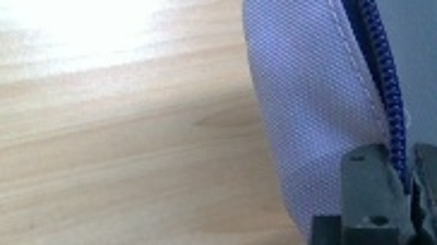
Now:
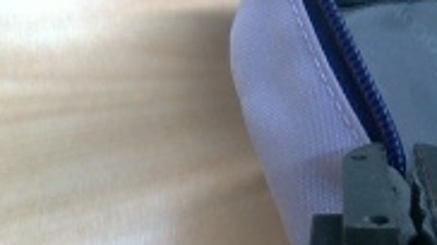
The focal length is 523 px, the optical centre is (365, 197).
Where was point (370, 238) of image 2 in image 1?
on the gripper
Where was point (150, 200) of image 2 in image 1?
out of view
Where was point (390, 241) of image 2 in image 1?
on the gripper
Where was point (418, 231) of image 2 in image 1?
on the gripper
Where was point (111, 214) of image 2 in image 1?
out of view
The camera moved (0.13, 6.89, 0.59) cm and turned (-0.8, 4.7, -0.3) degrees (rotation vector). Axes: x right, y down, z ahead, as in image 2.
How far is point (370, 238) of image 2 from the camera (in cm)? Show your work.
In image 1: it moves with the camera, so can't triangulate
Depth: about 8.3 cm
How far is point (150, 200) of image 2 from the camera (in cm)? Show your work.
In image 1: out of view, so can't triangulate
Depth: about 17.8 cm
